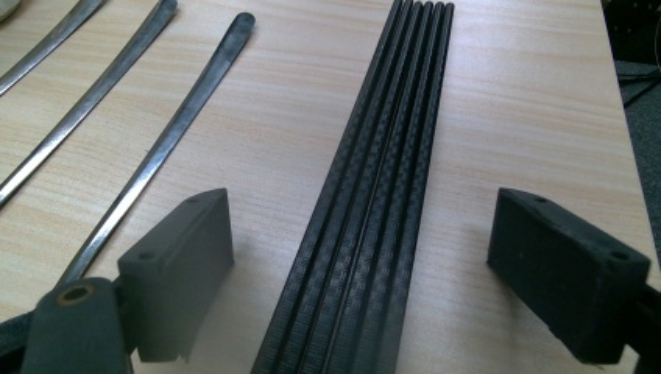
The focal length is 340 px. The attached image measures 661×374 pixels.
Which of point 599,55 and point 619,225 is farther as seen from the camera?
point 599,55

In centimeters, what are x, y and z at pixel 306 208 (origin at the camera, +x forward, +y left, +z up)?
(11.2, 0.8, -0.7)

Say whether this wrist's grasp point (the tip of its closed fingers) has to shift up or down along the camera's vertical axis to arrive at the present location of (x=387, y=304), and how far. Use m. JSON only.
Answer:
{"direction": "down", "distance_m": 0.027}

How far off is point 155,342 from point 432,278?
74 millimetres

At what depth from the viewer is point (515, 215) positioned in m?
0.078

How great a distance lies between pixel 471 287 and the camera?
0.099m

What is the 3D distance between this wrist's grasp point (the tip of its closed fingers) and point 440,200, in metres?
0.028

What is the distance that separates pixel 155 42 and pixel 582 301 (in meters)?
0.178

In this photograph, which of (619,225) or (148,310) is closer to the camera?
(148,310)

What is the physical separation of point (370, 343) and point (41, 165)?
129 mm

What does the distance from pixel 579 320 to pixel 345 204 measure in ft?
0.215

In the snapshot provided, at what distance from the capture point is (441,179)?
0.383 ft

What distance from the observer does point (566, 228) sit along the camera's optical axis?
66 mm

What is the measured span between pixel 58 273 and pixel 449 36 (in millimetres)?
172

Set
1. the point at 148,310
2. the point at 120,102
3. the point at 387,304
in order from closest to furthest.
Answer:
the point at 148,310
the point at 387,304
the point at 120,102

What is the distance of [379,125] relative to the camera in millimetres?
124

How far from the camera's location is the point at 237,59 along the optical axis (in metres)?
0.147

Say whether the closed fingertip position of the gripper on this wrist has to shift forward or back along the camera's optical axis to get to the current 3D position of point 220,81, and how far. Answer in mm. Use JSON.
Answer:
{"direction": "forward", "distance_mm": 28}

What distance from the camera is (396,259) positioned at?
0.101 m

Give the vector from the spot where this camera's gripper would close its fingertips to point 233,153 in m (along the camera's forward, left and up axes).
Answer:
(0.011, 0.044, 0.018)

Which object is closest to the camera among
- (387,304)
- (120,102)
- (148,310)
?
(148,310)

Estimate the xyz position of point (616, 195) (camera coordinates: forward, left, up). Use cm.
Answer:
(11.3, -9.7, -0.3)

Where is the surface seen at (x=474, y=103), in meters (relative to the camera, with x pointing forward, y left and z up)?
(0.133, -0.057, 0.033)

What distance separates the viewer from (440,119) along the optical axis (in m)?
0.130

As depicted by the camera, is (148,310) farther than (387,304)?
No

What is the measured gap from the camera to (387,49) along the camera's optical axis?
14.7 cm

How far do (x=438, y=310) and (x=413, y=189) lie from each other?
0.124 ft
